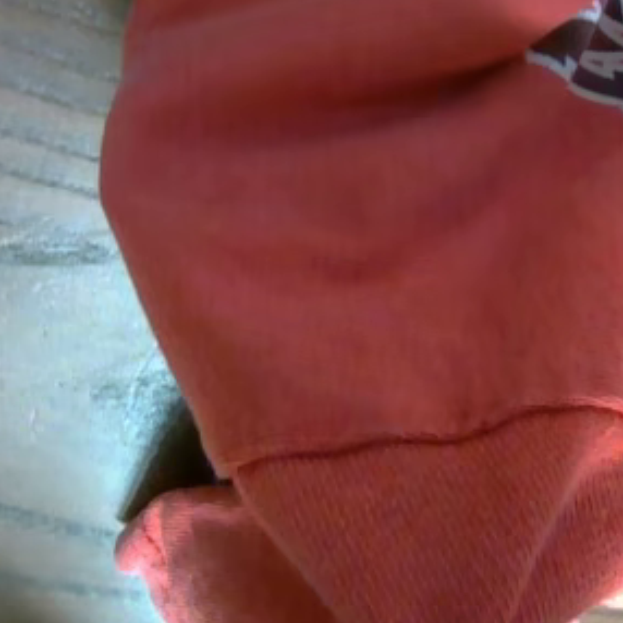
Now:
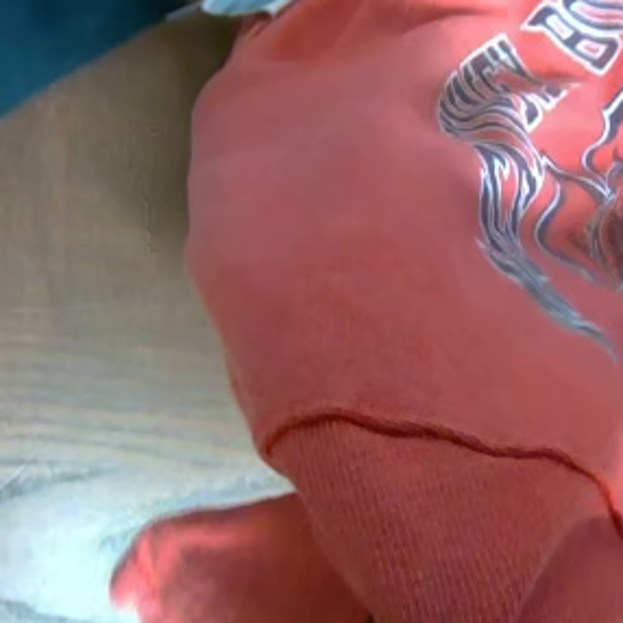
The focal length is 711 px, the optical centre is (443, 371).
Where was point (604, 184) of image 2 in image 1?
out of view
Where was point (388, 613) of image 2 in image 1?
on the gripper
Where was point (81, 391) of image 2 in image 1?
[63, 65]
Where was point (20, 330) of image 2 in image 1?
out of view
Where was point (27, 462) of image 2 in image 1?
out of view
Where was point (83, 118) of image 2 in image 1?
out of view
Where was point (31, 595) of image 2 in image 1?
out of view
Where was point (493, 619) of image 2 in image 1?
on the gripper
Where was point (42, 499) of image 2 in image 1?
out of view
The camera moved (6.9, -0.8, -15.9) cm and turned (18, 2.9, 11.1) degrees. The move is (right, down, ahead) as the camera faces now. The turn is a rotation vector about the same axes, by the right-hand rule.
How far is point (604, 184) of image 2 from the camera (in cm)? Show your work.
Same point in image 1: out of view, so can't triangulate
Depth ≈ 32.5 cm
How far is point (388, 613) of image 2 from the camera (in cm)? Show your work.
Same point in image 1: it moves with the camera, so can't triangulate
Depth ≈ 8.3 cm
